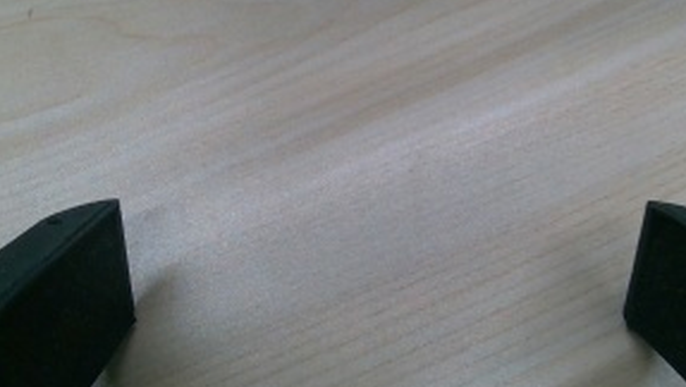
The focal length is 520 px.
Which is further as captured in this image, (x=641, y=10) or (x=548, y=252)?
(x=641, y=10)

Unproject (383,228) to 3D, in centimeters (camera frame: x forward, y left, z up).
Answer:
(14.4, -1.1, -1.0)

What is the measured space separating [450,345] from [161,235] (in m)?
0.081

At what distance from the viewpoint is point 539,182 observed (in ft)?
0.498

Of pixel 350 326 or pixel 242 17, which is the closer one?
pixel 350 326

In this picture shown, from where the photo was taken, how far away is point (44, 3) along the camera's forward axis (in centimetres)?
17.7

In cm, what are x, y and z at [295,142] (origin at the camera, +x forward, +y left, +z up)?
(15.5, 1.4, 1.5)

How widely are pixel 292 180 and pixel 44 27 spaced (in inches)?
4.09

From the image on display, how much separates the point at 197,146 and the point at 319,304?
60mm

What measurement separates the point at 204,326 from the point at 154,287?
0.017m

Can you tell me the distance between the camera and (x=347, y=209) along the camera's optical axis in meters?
0.146

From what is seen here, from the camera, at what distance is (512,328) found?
0.131m

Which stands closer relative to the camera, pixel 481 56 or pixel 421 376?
pixel 421 376

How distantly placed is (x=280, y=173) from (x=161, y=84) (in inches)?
1.99

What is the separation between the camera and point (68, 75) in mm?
163

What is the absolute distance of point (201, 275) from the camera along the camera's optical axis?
13.5cm

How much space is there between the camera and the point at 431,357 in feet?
0.417

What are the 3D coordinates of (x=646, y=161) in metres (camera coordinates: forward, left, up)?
(0.156, -0.091, 0.010)

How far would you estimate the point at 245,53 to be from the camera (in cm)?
17.0

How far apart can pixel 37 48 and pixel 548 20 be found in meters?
0.173

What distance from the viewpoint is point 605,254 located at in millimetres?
141
